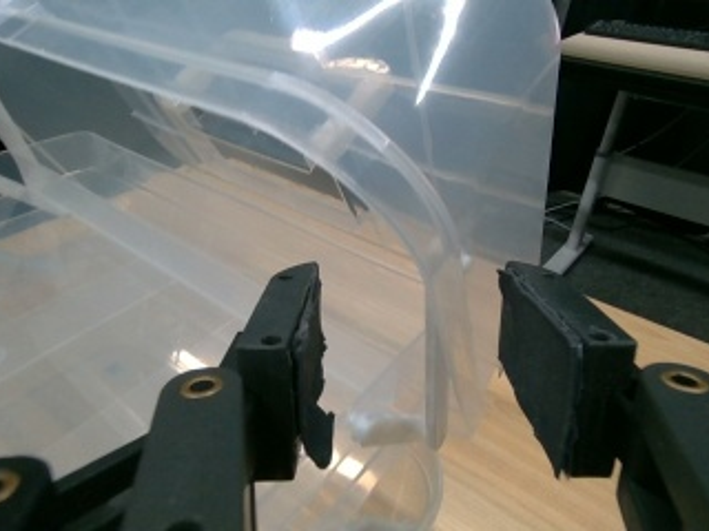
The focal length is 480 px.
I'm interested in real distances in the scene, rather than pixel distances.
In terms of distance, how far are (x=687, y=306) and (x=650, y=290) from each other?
11.5cm

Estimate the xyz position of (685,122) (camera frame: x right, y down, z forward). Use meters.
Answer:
(1.114, -0.481, 1.568)

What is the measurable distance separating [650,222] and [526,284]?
215.7cm

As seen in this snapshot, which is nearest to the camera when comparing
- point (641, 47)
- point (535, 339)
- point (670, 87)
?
point (535, 339)

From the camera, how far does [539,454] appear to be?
0.34m

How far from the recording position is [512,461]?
33.4cm

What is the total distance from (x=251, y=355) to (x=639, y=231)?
7.003 feet

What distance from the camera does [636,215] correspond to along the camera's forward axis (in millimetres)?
1946

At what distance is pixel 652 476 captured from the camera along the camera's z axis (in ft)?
0.21

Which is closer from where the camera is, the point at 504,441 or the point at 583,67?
the point at 504,441

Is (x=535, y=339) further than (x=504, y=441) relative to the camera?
No

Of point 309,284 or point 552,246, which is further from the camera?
point 552,246

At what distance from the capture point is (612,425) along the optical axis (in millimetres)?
73

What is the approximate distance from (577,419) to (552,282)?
0.097ft

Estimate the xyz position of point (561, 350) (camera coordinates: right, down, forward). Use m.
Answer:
(0.033, 0.014, 0.075)

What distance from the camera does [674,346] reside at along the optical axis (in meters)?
0.43

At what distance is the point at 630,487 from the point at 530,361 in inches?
1.02

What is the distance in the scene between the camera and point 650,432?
2.45 inches

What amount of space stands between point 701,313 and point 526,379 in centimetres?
173.4

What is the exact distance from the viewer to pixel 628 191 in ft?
5.12

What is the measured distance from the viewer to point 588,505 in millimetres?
308

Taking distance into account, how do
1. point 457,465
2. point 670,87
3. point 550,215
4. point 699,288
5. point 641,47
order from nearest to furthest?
1. point 457,465
2. point 670,87
3. point 641,47
4. point 699,288
5. point 550,215

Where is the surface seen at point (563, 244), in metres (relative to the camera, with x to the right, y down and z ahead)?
(0.774, -0.078, 1.749)
